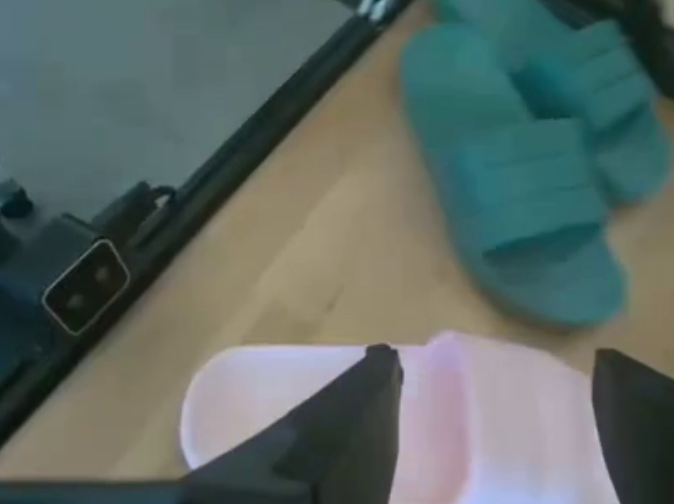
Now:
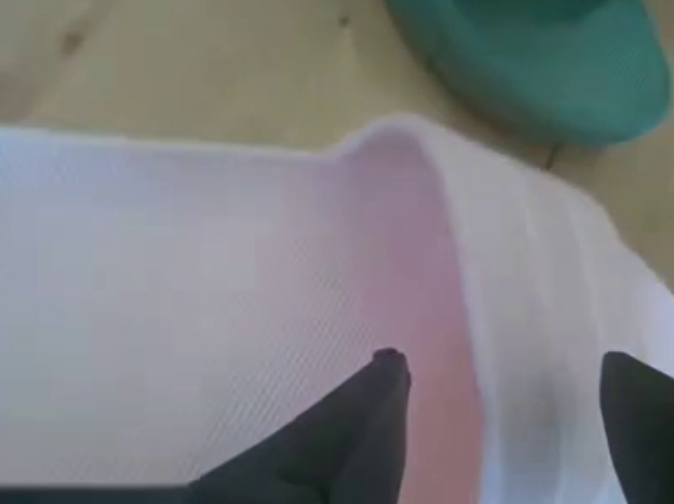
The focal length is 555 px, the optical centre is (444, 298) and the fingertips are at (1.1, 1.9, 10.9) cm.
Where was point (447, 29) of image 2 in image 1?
[487, 282]
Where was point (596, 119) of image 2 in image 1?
[578, 315]
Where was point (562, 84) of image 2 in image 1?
[556, 298]
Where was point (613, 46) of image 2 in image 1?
[586, 273]
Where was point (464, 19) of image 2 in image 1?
[496, 275]
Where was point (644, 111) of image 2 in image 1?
[608, 306]
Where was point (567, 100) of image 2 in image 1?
[559, 307]
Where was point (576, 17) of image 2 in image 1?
[564, 259]
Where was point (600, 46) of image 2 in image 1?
[577, 275]
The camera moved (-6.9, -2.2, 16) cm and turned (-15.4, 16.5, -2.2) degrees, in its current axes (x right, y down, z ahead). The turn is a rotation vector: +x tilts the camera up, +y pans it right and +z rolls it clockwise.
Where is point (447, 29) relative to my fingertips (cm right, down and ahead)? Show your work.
Same point in image 1: (487, 282)
Lens distortion: small
Without the rotation = (487, 282) rotated by (15.4, -16.5, 2.2) degrees = (326, 123)
Disparity in x = 326 − 447 = -121 px
Pixels from centre = 326 − 444 = -118 px
Depth = (focal length × move right − pixels from centre × move ahead) / disparity = (555 × (-6.9) − (-118) × 16) / (-121) = (-3829.5 − (-1888)) / (-121) = -1941.5 / (-121) = 16.0 cm
Right of the camera = (x − centre x) × depth / focal length = (447 − 444) × 16.0 / 555 = 0.1 cm
Down from the camera = (y − centre y) × depth / focal length = (29 − 298) × 16.0 / 555 = -7.8 cm
Offset = (right, down, depth) − fingertips = (0.1, -7.8, 16.0) − (1.1, 1.9, 10.9) = (-1.0, -9.7, 5.1) cm
Is that point where the fingertips would close? no
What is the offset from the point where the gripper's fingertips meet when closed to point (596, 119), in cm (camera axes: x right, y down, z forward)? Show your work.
Same point in image 1: (578, 315)
Lens distortion: small
Without the rotation = (578, 315) rotated by (15.4, -16.5, 2.2) degrees = (418, 166)
Disparity in x = 418 − 596 = -178 px
Pixels from centre = 418 − 444 = -26 px
Depth = (focal length × move right − pixels from centre × move ahead) / disparity = (555 × (-6.9) − (-26) × 16) / (-178) = (-3829.5 − (-416)) / (-178) = -3413.5 / (-178) = 19.2 cm
Right of the camera = (x − centre x) × depth / focal length = (596 − 444) × 19.2 / 555 = 5.3 cm
Down from the camera = (y − centre y) × depth / focal length = (119 − 298) × 19.2 / 555 = -6.2 cm
Offset = (right, down, depth) − fingertips = (5.3, -6.2, 19.2) − (1.1, 1.9, 10.9) = (4.2, -8.1, 8.3) cm
Is that point where the fingertips would close? no
